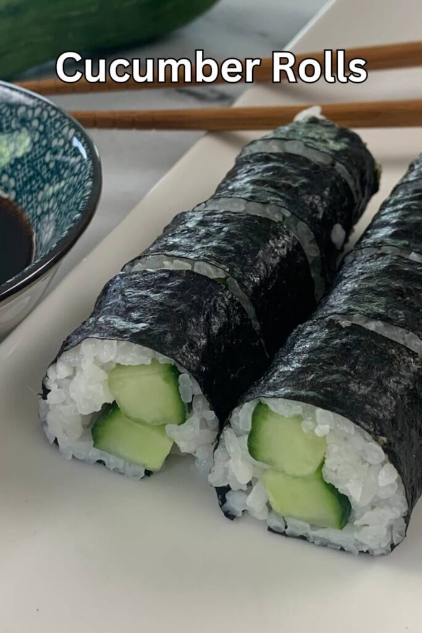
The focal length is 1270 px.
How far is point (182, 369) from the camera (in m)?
0.22
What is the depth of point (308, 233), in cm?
26.3
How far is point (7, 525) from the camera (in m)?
0.22
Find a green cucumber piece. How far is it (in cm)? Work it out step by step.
Position in the image: (307, 499)
Edges: (262, 481), (349, 515)
Apparent span = sqrt((349 - 262)^2 + (515 - 481)^2) = 93 px
True span: about 1.6 cm
Depth = focal length * true span / apparent span = 1270 * 1.6 / 93 = 21.8 cm
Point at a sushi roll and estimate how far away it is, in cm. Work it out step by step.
Position in the image: (199, 316)
Edges: (70, 457), (361, 143)
Apparent span = sqrt((361 - 70)^2 + (457 - 143)^2) = 428 px
True span: about 7.9 cm
Depth = focal length * true span / apparent span = 1270 * 7.9 / 428 = 23.4 cm
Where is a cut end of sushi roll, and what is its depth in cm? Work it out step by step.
Position in the image: (309, 476)
Edges: (224, 434), (404, 523)
Apparent span = sqrt((404 - 224)^2 + (523 - 434)^2) = 201 px
True span: about 3.4 cm
Depth = focal length * true span / apparent span = 1270 * 3.4 / 201 = 21.5 cm
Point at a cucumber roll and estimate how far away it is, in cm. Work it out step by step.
Position in the image: (150, 371)
Edges: (59, 447), (237, 302)
Apparent span = sqrt((237 - 59)^2 + (447 - 302)^2) = 230 px
True span: about 4.1 cm
Depth = focal length * true span / apparent span = 1270 * 4.1 / 230 = 22.6 cm
